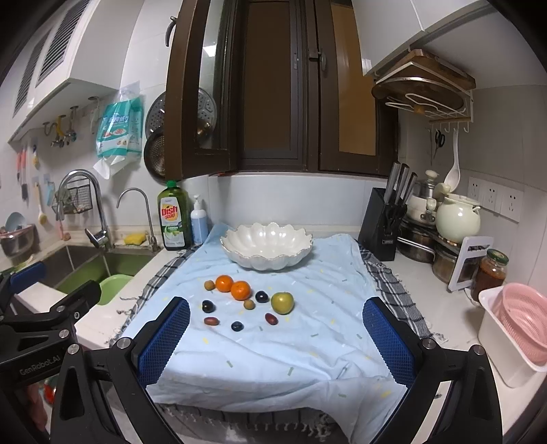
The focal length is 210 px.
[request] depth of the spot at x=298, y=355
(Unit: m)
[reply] approx. 0.308 m
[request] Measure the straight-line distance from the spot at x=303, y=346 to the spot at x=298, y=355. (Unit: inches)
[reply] approx. 1.0 in
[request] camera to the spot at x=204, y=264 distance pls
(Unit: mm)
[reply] approx. 608 mm
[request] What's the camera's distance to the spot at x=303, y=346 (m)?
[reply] approx. 0.331 m
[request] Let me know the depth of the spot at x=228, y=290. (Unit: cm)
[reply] approx. 48.6 cm
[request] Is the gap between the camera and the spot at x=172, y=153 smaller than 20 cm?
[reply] no
